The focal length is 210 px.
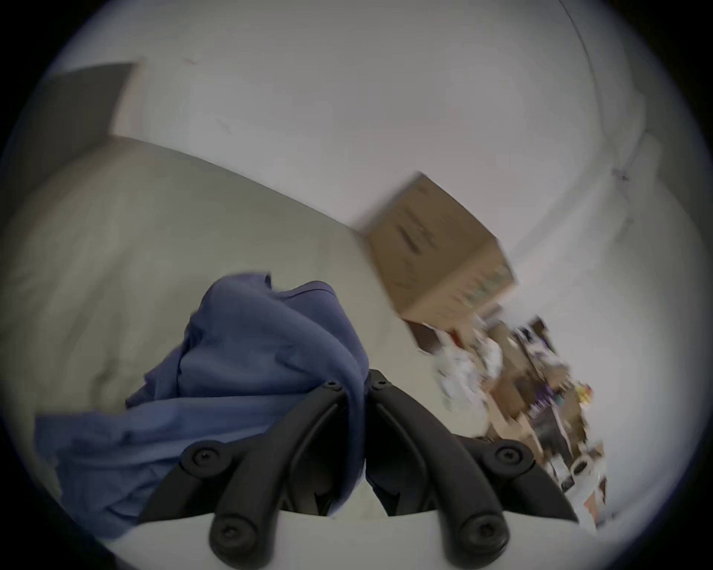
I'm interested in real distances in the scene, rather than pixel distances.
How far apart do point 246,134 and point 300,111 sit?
9.48 inches

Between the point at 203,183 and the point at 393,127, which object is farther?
the point at 393,127

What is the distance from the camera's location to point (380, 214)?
1093 millimetres

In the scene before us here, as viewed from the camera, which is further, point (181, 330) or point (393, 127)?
point (393, 127)

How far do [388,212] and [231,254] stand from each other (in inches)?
31.65

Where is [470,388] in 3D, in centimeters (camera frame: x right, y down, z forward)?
(51.3, 46.3, 79.1)

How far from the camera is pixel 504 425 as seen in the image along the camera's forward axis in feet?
3.367

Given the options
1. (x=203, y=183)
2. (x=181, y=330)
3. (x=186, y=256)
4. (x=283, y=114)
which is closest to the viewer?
(x=181, y=330)

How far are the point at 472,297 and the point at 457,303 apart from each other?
0.259ft

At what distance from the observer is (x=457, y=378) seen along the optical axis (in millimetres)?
772

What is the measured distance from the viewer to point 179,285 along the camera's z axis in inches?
13.00

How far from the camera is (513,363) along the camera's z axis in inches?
50.97

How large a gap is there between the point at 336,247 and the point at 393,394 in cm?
87.3

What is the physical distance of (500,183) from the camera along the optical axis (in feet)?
3.585

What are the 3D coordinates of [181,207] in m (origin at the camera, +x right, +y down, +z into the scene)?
(-0.496, -0.222, 0.435)

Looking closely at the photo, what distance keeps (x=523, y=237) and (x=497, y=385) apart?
1260 millimetres

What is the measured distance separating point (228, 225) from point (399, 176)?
0.865 m

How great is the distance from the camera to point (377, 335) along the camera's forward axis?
0.698 metres

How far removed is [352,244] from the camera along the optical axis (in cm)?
106.6

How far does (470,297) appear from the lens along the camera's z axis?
0.875 meters

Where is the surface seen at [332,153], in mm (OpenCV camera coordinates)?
(-111, -599, 829)

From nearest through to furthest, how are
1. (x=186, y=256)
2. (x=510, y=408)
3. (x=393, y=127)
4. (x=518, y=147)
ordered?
(x=186, y=256) → (x=393, y=127) → (x=518, y=147) → (x=510, y=408)

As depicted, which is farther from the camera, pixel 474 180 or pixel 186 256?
pixel 474 180
